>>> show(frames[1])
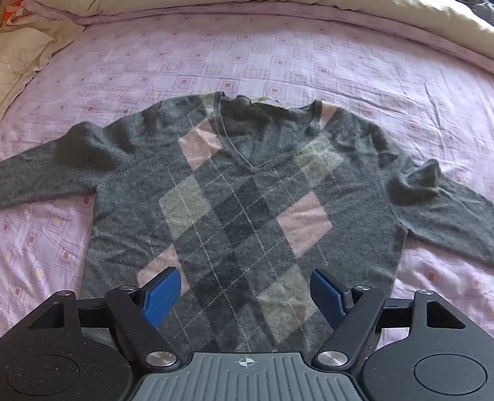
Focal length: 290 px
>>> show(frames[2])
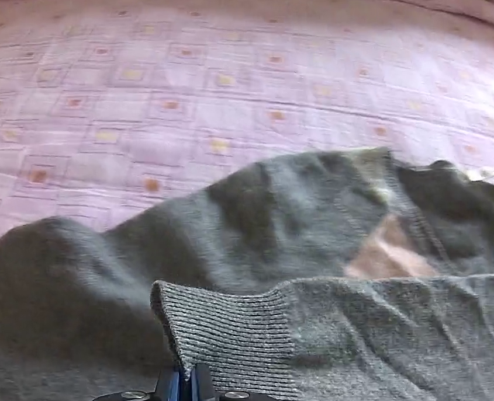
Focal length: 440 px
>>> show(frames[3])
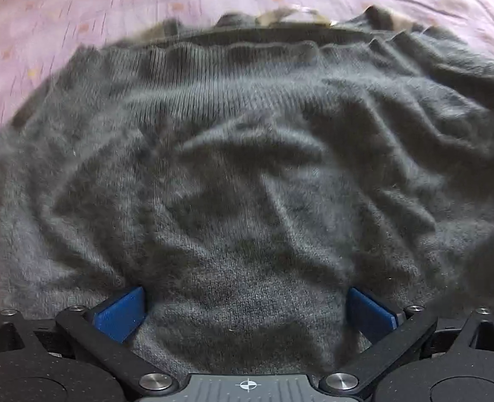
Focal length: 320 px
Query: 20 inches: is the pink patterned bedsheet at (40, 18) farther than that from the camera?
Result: no
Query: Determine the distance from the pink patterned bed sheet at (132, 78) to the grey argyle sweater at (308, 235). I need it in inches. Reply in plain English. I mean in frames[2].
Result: About 8.3 inches apart.
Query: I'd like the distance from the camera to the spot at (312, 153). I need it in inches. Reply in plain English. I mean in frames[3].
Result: Close to 5.9 inches.
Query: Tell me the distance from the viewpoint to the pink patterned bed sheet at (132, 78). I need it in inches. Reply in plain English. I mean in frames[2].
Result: About 14.1 inches from the camera.
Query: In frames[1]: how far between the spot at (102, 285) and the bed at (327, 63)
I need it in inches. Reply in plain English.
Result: Approximately 20.8 inches.
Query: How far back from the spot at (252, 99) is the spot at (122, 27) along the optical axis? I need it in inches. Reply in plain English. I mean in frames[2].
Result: Around 3.0 inches deeper.
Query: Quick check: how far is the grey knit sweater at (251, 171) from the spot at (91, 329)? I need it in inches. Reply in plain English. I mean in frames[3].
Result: My estimate is 3.8 inches.
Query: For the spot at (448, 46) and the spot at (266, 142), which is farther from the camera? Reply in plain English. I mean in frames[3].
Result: The farther one is the spot at (448, 46).
